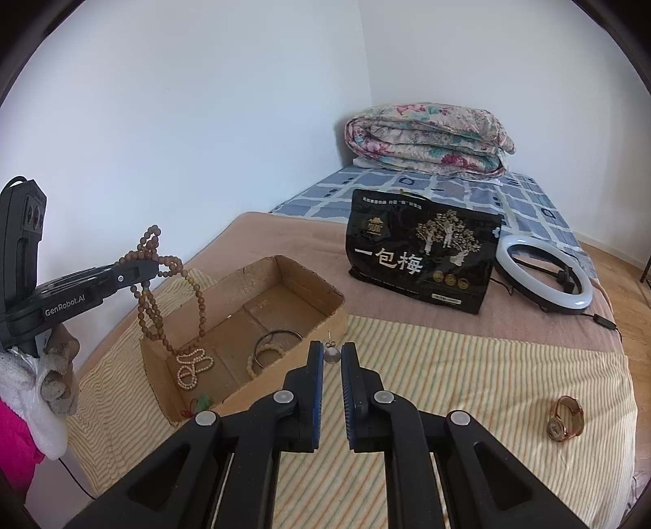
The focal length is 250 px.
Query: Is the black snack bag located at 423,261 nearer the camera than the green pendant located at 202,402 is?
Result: no
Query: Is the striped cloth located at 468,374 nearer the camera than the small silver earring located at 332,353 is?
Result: no
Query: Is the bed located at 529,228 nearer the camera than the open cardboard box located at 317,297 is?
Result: no
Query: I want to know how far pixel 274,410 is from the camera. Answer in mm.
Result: The range from the camera to pixel 274,410 is 71 mm.
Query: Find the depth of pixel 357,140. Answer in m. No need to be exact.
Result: From the lens, pixel 357,140 is about 0.99 m away.
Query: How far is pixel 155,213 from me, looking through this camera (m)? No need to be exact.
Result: In camera coordinates, pixel 155,213 has a depth of 0.45 m.
